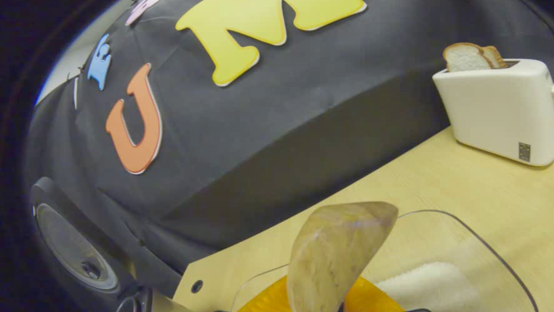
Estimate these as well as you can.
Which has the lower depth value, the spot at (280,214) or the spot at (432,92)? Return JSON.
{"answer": "spot at (432,92)"}

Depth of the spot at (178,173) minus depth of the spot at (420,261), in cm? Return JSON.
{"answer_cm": 36}

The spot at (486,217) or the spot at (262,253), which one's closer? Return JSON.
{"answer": "spot at (486,217)"}

